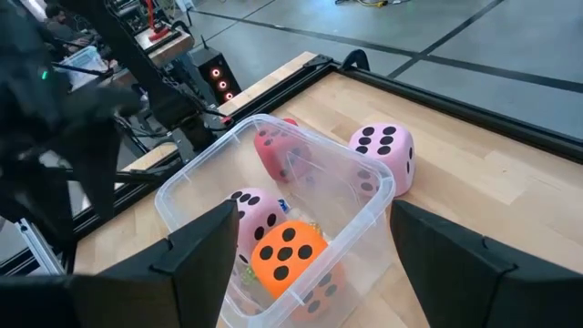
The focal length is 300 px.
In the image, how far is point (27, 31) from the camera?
0.766 feet

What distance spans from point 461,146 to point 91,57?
2.08m

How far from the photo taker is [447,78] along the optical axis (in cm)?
201.8

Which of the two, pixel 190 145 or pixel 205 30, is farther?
pixel 205 30

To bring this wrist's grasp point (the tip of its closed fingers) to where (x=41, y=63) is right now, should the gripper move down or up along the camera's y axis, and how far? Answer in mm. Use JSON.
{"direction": "up", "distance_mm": 97}

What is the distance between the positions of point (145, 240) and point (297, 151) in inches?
14.65

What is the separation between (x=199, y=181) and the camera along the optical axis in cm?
41.4

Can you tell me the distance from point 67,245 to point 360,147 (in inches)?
25.42

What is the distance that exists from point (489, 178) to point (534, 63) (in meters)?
1.98

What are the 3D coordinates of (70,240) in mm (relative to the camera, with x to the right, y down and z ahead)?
(-476, 167, 636)

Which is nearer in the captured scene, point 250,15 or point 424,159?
point 424,159

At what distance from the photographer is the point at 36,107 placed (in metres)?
0.25

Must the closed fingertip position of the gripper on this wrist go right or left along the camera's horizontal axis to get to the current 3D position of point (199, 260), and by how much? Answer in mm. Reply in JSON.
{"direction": "left", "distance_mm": 32}

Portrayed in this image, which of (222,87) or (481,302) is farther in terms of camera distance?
(222,87)

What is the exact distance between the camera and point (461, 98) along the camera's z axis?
1.82 meters

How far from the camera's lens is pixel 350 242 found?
23.8 cm

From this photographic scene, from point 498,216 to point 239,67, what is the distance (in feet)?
11.34

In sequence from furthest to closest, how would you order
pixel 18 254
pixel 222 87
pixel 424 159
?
pixel 222 87 > pixel 18 254 > pixel 424 159

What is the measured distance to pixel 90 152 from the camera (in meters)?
0.29

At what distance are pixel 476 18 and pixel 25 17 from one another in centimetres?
301.3

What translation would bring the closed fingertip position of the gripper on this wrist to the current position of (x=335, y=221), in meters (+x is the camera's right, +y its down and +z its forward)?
(0.054, 0.066, 0.318)

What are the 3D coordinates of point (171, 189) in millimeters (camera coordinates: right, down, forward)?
(-156, 35, 388)

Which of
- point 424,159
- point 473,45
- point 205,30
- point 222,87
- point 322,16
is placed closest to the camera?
point 424,159

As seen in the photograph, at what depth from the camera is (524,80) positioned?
5.678 ft

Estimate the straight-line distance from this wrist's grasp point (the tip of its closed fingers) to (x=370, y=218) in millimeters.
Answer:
148

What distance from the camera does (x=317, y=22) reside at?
12.456 feet

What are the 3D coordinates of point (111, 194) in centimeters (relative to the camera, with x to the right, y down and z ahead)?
(-17.9, 3.2, 29.4)
